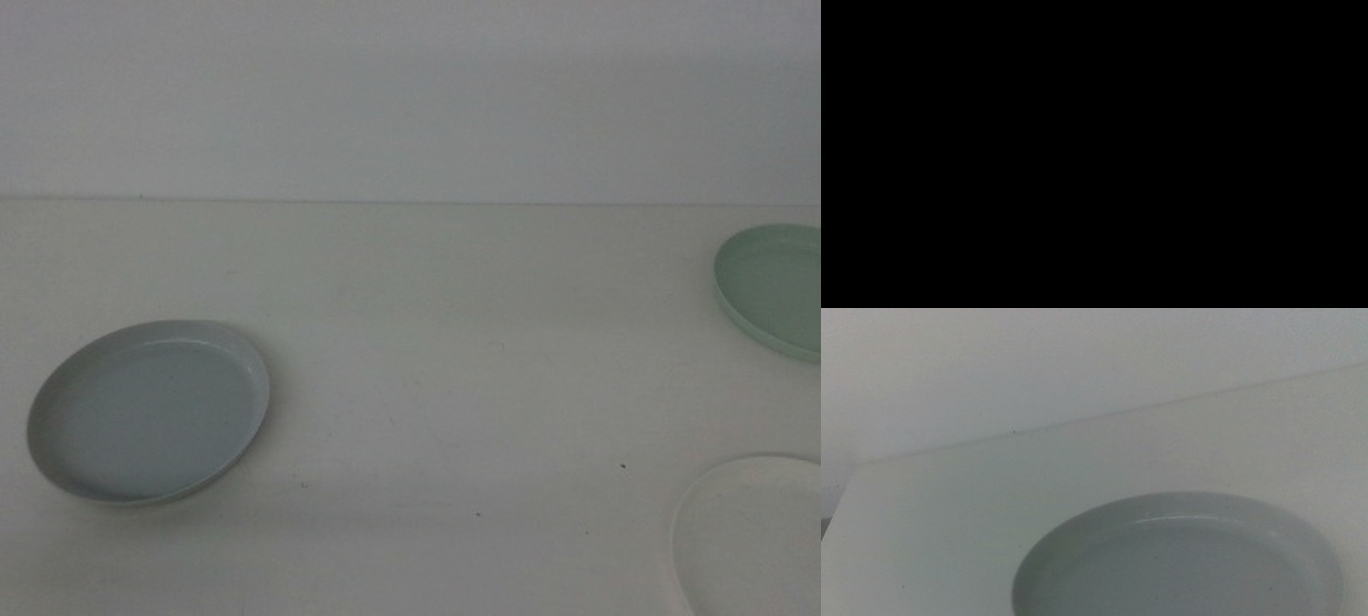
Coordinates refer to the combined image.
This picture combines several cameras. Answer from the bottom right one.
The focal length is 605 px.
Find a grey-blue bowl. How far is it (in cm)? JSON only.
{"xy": [1179, 593], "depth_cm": 36.6}
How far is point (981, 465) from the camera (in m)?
0.585
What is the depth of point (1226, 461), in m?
0.486
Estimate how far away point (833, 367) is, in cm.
58.1
